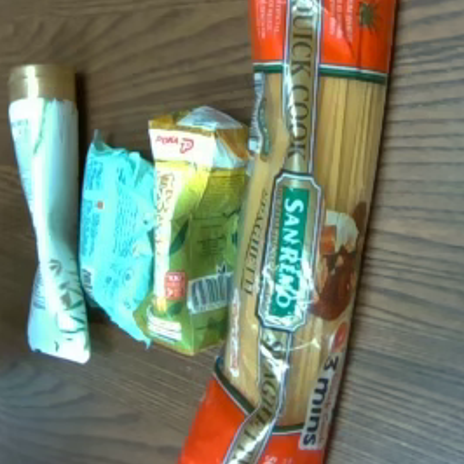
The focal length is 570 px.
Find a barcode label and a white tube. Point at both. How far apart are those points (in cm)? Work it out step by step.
Barcode label: pixel (211, 288), depth ≈ 32.7 cm
White tube: pixel (40, 84), depth ≈ 40.3 cm
Gap in the image plane ≈ 17.9 cm
Depth gap = 40.3 - 32.7 = 7.6 cm
Distance = √(gap in the image plane² + depth gap²) = √(17.9² + 7.6²) = 19.4 cm
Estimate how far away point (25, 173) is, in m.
0.396
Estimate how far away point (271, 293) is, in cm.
28.4
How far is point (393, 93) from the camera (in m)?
0.300
